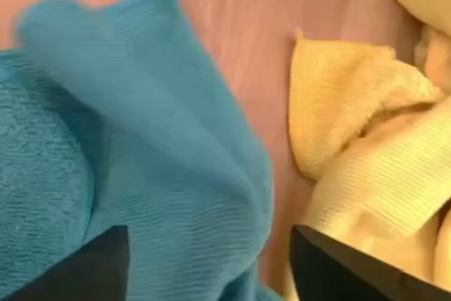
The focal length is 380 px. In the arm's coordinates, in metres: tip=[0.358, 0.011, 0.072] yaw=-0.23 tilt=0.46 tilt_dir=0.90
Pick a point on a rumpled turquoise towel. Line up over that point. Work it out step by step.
Rumpled turquoise towel: at (139, 186)
Where the gripper would land: (187, 230)
Offset right in the image ≈ -0.016 m
Offset up in the image ≈ 0.017 m
Image right, in the arm's axes = (cos(yaw), sin(yaw)) = (cos(-0.23), sin(-0.23)) = (0.974, -0.228)
Image up, in the arm's axes = (-sin(yaw), cos(yaw)) = (0.228, 0.974)
Move = offset right × image right + offset up × image up = -0.016 × (0.974, -0.228) + 0.017 × (0.228, 0.974) = (-0.012, 0.020) m
Goal = tip + move = (0.358, 0.011) + (-0.012, 0.020) = (0.346, 0.031) m
Length of the move = √((-0.012)² + 0.020²) = 0.023 m
Lined up before the move (within 0.02 m)? 0.023 ≥ 0.02, so no
